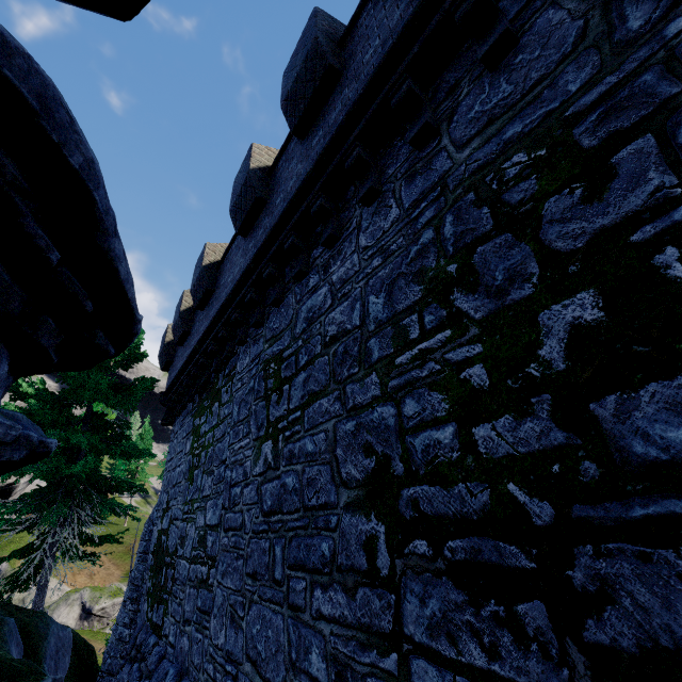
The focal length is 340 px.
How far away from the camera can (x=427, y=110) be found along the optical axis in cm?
404

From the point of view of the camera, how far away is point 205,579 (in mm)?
6875

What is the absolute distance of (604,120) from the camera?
2.42 metres

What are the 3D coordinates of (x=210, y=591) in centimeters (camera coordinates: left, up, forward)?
(248, -477, 648)

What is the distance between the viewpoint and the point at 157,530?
11.9 meters

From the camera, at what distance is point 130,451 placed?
13969 millimetres

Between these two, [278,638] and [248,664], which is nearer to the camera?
[278,638]

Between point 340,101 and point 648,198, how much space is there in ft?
15.8

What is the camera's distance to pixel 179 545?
356 inches

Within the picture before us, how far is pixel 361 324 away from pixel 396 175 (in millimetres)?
2028

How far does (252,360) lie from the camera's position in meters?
7.63

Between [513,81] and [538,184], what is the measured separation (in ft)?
4.20

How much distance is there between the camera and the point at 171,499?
1118cm

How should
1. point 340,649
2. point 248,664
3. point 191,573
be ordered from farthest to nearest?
point 191,573, point 248,664, point 340,649

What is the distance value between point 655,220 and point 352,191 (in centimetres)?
418

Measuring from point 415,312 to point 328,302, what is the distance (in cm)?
194

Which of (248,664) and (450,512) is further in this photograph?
(248,664)

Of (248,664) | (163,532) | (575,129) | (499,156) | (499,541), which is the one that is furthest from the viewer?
(163,532)

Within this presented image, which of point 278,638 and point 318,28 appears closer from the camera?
point 278,638

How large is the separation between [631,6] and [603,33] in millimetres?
180

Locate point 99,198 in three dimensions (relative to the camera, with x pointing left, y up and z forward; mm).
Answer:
(3105, 1830, 4387)

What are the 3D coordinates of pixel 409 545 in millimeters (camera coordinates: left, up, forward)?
(-595, -1767, 2953)

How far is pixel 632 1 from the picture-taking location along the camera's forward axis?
245 centimetres
